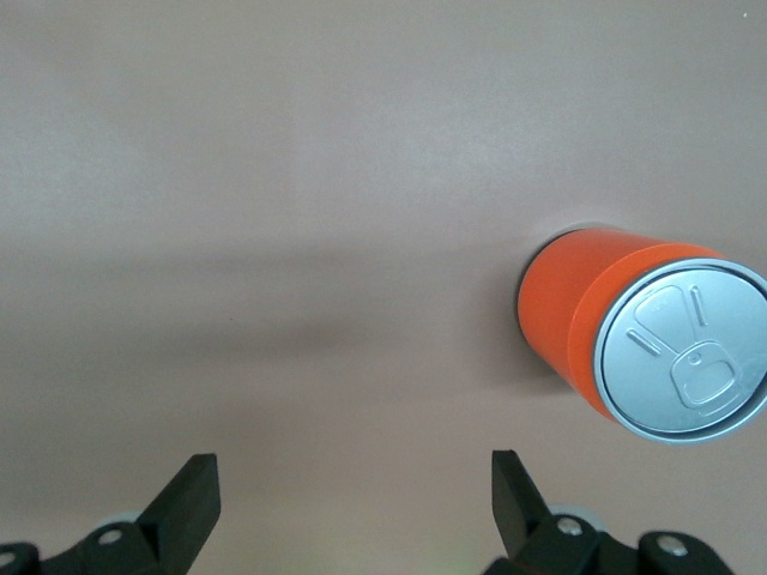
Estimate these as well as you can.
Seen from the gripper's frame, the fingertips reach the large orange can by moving 9 inches to the right, 0 inches up and 9 inches forward.
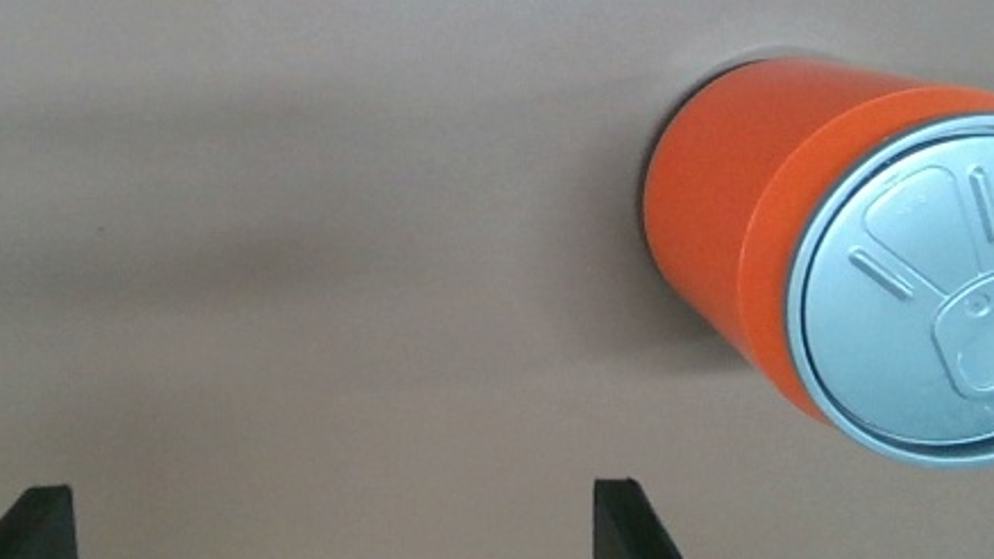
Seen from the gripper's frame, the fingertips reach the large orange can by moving 9 inches to the right, 0 inches up and 9 inches forward.
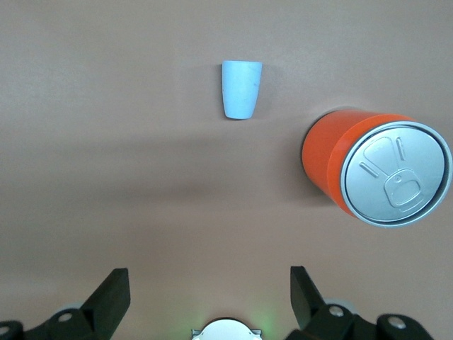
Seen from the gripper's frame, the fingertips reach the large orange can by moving 9 inches to the right, 2 inches up and 9 inches forward.
